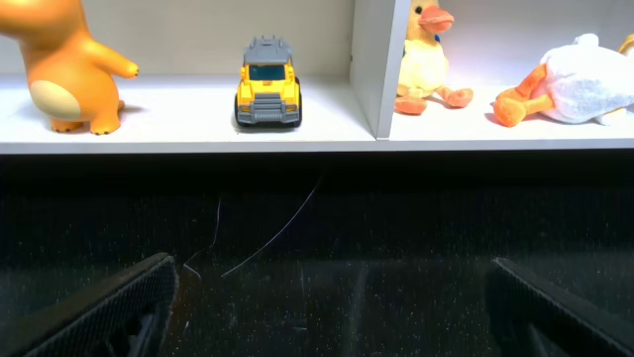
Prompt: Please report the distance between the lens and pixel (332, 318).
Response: 25.1cm.

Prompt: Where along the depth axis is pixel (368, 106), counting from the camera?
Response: 32.6cm.

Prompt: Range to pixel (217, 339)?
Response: 23.5cm.

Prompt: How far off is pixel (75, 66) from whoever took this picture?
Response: 26.3cm.

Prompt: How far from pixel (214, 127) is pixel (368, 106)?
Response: 15.3cm.

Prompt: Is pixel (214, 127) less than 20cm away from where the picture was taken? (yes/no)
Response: No.

